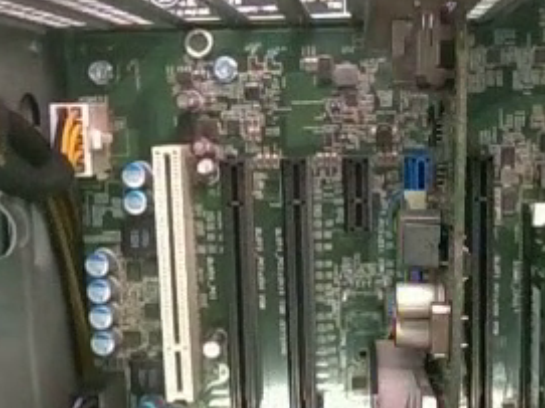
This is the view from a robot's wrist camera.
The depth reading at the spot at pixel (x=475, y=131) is 261mm.
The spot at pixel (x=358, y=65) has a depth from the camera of 264mm.
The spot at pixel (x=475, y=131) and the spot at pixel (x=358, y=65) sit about 45mm from each other.
